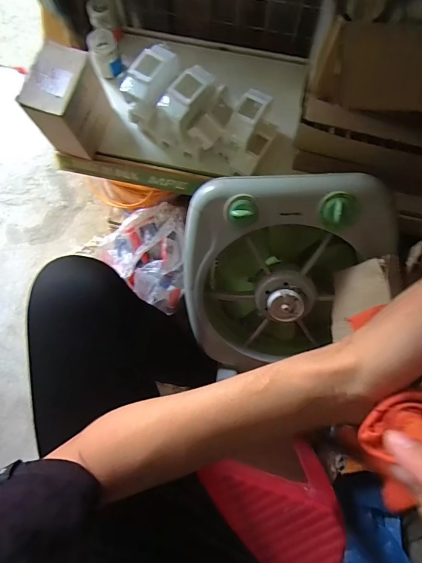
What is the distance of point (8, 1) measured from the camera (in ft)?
4.816

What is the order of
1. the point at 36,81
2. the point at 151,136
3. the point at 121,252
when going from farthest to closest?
1. the point at 121,252
2. the point at 151,136
3. the point at 36,81

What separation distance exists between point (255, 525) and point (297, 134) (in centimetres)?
59.2

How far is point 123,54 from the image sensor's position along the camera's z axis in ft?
2.346

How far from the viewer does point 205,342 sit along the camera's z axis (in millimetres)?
680

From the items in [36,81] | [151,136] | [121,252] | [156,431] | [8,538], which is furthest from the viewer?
[121,252]

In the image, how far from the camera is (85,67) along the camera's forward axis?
1.835ft

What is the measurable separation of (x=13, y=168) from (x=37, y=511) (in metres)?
1.193

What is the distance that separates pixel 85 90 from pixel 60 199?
0.595 metres

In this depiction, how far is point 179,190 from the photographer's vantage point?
666mm

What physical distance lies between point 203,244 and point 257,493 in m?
0.385

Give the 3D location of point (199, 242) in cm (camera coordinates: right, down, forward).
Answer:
(-1.9, -6.5, 57.7)

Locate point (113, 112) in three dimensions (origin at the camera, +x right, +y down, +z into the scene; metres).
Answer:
(-0.183, -0.320, 0.653)

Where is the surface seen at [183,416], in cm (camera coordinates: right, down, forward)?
(-2.1, 10.0, 25.8)

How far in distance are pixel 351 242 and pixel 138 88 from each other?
16.44 inches

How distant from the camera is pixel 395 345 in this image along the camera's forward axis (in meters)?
0.186

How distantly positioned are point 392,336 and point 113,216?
898mm

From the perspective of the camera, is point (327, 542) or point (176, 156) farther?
point (176, 156)

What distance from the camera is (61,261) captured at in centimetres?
41.9

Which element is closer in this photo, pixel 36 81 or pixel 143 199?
pixel 36 81

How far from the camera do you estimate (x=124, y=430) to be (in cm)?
28.0

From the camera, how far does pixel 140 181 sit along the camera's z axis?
2.236 ft

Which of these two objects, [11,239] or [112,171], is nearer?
[112,171]
